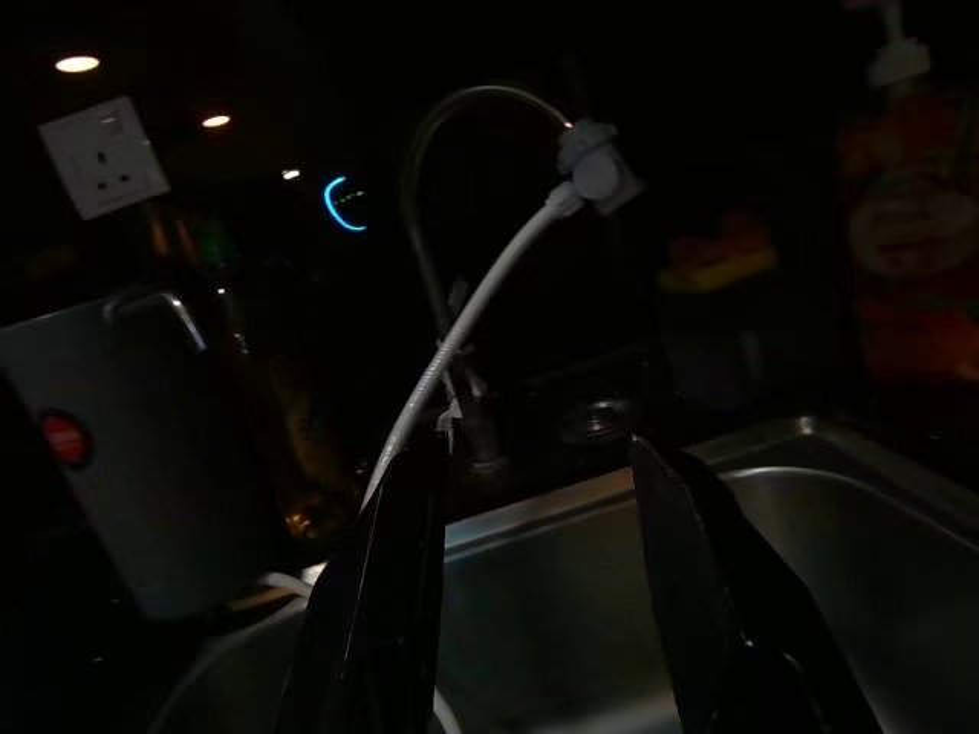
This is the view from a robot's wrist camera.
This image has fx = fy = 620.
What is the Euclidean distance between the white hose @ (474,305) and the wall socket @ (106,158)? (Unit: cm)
33.7 cm
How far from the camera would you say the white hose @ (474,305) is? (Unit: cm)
39.1 cm
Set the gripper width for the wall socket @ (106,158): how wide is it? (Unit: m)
0.079 m
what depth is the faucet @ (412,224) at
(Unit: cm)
46.5 cm
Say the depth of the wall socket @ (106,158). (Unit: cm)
49.2 cm
